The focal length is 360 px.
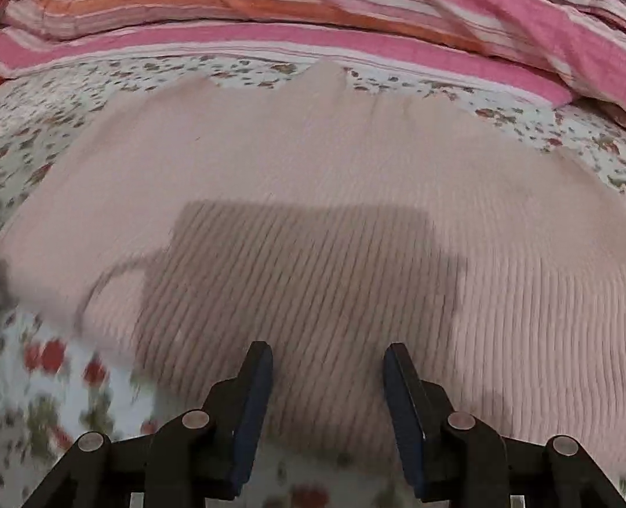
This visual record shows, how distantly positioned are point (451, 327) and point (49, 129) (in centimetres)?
38.7

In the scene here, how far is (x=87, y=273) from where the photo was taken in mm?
150

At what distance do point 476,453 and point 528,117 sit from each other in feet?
1.20

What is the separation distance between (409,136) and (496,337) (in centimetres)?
14.8

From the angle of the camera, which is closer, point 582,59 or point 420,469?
point 420,469

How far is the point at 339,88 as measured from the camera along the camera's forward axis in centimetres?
26.7

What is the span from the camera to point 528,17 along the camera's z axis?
0.29 m

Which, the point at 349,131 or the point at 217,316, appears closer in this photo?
the point at 217,316

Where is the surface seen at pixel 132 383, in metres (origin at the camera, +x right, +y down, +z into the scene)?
(-0.075, 0.052, 0.127)

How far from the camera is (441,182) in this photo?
0.19 m

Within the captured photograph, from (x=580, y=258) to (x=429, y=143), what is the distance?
4.78 inches

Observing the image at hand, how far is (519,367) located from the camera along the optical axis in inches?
4.75

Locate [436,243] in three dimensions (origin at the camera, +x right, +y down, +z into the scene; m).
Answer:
(0.058, -0.005, 0.161)

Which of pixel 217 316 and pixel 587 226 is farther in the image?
pixel 587 226

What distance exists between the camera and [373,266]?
0.15m

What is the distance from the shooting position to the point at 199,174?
7.65 inches

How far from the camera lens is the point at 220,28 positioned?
43.7 cm

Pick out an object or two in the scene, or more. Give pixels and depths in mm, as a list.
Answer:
- floral bedsheet (31, 379): 127 mm
- pale pink ribbed knit garment (321, 216): 172 mm
